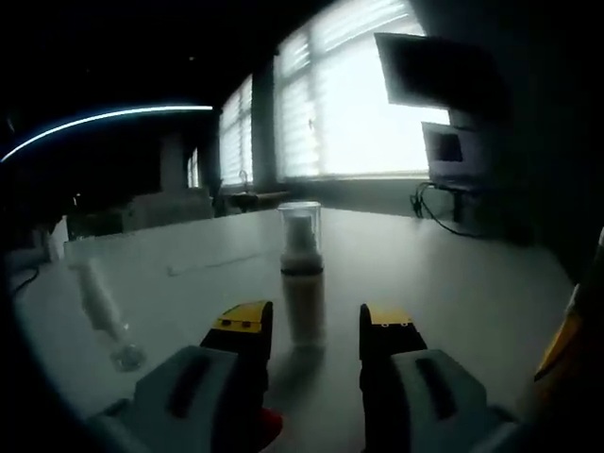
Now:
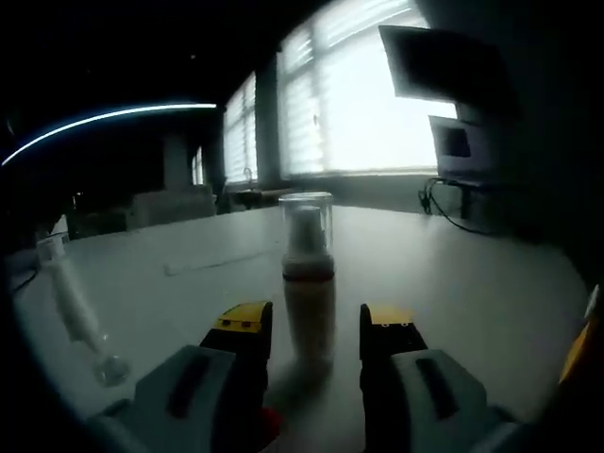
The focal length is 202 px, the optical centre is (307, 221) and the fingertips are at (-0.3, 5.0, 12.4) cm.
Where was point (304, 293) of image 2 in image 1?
[300, 291]
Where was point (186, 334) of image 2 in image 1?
[187, 334]
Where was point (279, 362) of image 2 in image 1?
[277, 355]
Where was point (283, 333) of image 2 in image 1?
[280, 329]
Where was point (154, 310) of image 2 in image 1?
[158, 309]
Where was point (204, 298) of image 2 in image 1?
[205, 297]
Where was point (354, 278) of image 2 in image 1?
[349, 280]
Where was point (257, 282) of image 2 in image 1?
[255, 282]
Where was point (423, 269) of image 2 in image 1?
[415, 271]
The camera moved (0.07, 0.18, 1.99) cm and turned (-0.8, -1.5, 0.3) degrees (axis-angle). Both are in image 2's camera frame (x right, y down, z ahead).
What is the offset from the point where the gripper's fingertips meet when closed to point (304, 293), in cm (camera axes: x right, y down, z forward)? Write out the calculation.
In image 1: (300, 291)
Lens distortion: small
With the camera's turn undone = (300, 291) rotated by (0.8, 1.5, -0.3) degrees = (306, 288)
Parallax in y = 288 - 293 = -5 px, too small to triangulate
Depth by eye ~ 11.0 cm
Right of the camera ~ -0.2 cm
Down from the camera ~ 4.1 cm
From the fingertips = (right, down, depth) - fingertips = (-0.2, 4.1, 11.0) - (-0.3, 5.0, 12.4) = (0.1, -0.9, -1.4) cm
Is that point where the fingertips would close? yes
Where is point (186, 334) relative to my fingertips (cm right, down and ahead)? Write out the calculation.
In image 1: (187, 334)
Lens distortion: too large to triangulate
Depth by eye ~ 15.9 cm
Right of the camera ~ -12.6 cm
Down from the camera ~ 11.8 cm
From the fingertips = (right, down, depth) - fingertips = (-12.6, 11.8, 15.9) - (-0.3, 5.0, 12.4) = (-12.3, 6.8, 3.5) cm
Is that point where the fingertips would close? no
